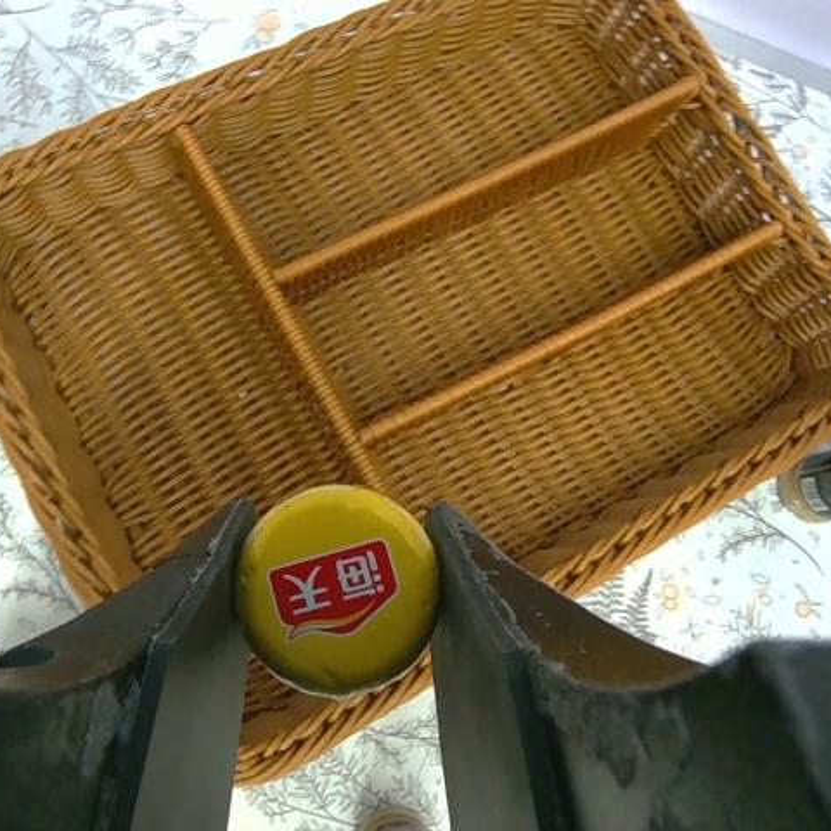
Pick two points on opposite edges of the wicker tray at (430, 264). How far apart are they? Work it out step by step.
Physical size ≈ 40.1 cm
Opposite edges: (25, 482), (784, 172)
Size in pixels = √((784 − 25)² + (482 − 172)²) = 820 px
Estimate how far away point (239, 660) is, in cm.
11.6
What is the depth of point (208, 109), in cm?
35.4
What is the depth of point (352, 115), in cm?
41.9
